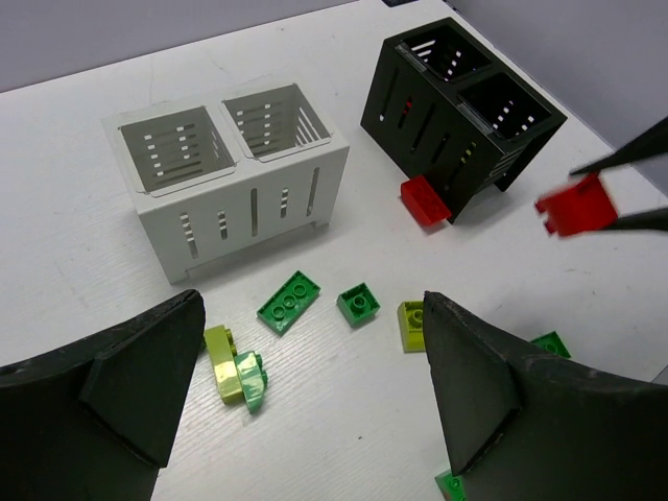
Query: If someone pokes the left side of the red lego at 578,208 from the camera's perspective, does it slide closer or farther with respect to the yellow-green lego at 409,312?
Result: farther
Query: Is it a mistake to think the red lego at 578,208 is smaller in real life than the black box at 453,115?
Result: no
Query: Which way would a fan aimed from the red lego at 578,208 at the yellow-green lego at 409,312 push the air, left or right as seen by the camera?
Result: left
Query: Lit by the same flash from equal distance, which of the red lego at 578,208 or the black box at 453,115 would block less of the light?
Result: the red lego
